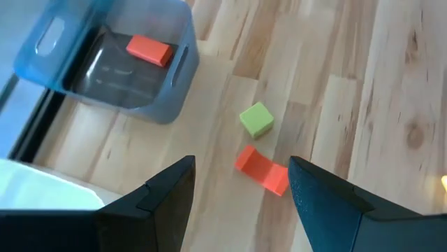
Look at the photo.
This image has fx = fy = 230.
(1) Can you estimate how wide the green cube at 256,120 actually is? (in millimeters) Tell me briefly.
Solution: The width across the green cube at 256,120 works out to 33 millimetres.
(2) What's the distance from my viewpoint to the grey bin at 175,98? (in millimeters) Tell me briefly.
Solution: The distance from the camera to the grey bin at 175,98 is 274 millimetres.
